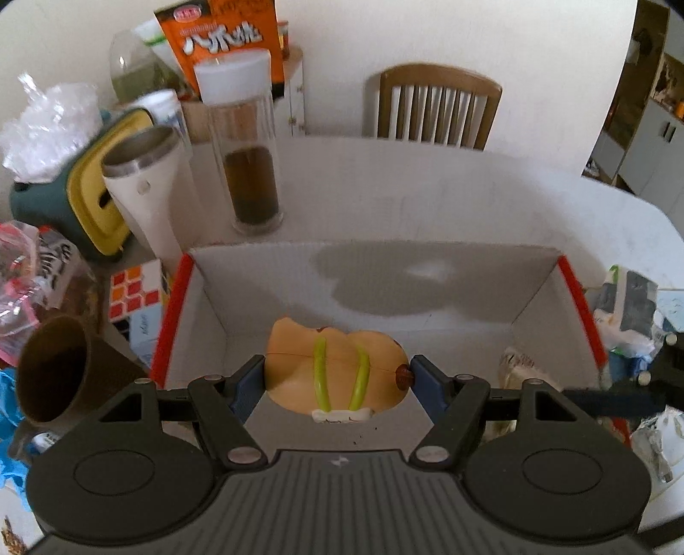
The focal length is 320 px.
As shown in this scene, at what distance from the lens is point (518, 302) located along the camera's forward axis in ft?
0.829

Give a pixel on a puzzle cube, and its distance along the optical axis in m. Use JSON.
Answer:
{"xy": [135, 290], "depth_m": 0.238}

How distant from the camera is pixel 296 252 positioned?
0.206 meters

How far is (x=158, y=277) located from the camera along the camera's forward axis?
0.812 feet

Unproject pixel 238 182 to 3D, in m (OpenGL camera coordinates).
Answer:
(-0.102, 0.105, -0.305)

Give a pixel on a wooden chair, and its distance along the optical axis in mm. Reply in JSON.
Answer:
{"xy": [432, 107], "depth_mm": 956}

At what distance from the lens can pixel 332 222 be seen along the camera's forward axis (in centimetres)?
37.4

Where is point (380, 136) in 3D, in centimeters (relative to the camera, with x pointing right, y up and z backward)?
(14.0, 49.2, -98.1)

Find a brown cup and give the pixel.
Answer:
[56,367]

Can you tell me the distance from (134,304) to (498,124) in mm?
1289

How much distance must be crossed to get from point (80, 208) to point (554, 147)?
1.532 meters

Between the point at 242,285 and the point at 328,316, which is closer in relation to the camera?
the point at 242,285

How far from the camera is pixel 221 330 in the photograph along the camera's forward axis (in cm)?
25.6

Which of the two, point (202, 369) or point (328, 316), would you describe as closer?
point (202, 369)

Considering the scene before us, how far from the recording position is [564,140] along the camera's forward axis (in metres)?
1.018

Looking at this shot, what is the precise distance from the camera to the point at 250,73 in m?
0.218

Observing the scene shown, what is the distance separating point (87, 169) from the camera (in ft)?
0.783

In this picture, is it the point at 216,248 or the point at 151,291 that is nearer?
the point at 216,248

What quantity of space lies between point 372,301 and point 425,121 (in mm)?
985

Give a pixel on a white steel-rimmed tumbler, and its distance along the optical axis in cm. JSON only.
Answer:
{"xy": [143, 188], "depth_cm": 23.8}

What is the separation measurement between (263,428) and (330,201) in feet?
0.923
